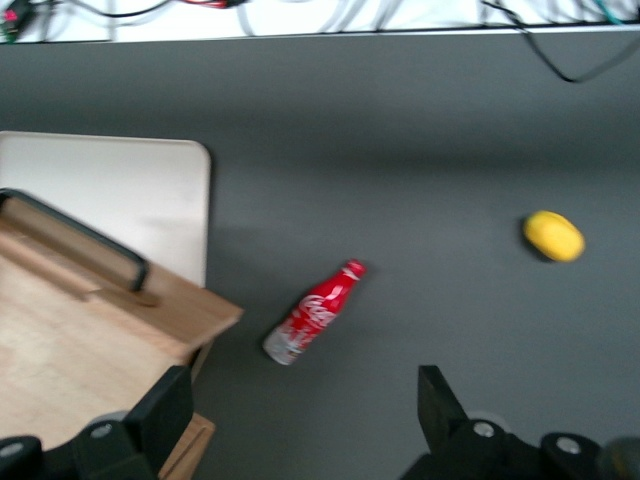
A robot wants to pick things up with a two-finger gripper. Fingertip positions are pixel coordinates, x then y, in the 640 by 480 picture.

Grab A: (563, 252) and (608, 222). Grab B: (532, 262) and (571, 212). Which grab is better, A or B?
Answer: B

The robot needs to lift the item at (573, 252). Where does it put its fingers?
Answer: [[531, 254], [566, 215]]

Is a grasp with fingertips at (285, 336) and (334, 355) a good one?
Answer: No

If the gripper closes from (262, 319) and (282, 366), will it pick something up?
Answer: No

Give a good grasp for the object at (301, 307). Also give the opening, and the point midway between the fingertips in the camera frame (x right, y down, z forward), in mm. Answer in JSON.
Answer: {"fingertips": [[300, 292], [335, 324]], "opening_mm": 72, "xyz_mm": [-10, 104, 588]}

